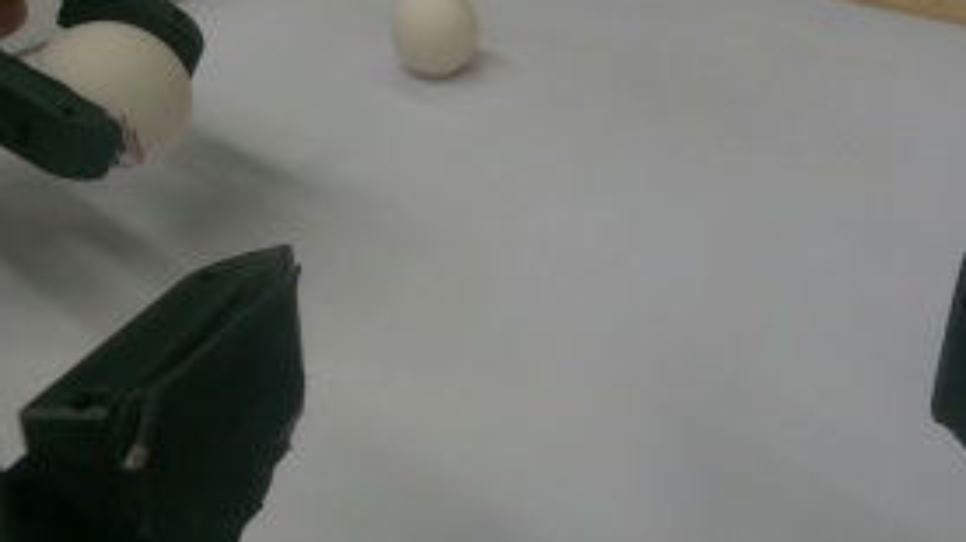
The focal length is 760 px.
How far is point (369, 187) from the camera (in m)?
0.288
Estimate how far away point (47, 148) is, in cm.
18.7
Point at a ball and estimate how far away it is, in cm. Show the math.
Pixel: (106, 57)
Endpoints: (100, 103), (167, 47)
Size in pixels = √((167 - 100)² + (103 - 47)²) = 87 px
Physical size ≈ 2.5 cm
Depth = focal length × physical size / size in pixels = 760 × 2.5 / 87 = 21.8 cm
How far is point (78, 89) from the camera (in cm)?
19.6
